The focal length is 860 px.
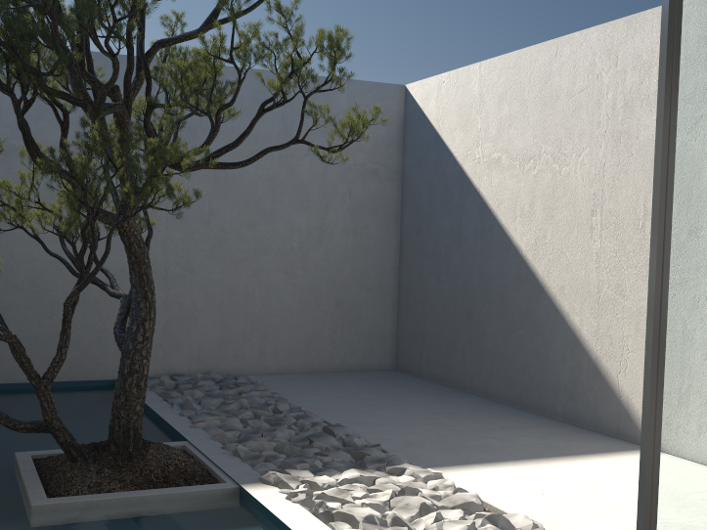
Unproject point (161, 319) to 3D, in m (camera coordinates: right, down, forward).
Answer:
(-1.67, 0.47, 7.45)

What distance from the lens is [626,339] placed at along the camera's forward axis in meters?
5.72

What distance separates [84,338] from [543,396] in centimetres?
375

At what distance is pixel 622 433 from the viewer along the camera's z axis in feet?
18.8

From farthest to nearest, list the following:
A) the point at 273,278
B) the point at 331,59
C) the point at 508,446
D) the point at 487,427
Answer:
1. the point at 273,278
2. the point at 487,427
3. the point at 508,446
4. the point at 331,59

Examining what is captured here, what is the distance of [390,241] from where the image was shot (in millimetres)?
8395

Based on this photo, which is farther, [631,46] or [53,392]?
[53,392]

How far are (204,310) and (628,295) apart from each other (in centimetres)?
364

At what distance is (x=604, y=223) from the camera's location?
19.4 ft

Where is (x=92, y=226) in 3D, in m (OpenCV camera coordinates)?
(-1.19, -0.18, 3.88)

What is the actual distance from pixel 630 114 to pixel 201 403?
3.56m

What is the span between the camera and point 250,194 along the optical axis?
7.76m

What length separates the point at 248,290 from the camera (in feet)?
25.5

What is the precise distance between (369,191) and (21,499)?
490cm

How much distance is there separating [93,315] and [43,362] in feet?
1.83

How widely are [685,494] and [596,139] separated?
13.8 feet

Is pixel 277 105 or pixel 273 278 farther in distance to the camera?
pixel 273 278

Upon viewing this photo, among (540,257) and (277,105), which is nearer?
(277,105)

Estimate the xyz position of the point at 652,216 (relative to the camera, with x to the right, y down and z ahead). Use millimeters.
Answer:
(692, -112, 2051)

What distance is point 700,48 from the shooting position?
208 centimetres

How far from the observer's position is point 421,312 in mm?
8041

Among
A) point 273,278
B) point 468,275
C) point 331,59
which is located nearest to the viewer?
point 331,59

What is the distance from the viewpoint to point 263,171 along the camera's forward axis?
7.80 metres
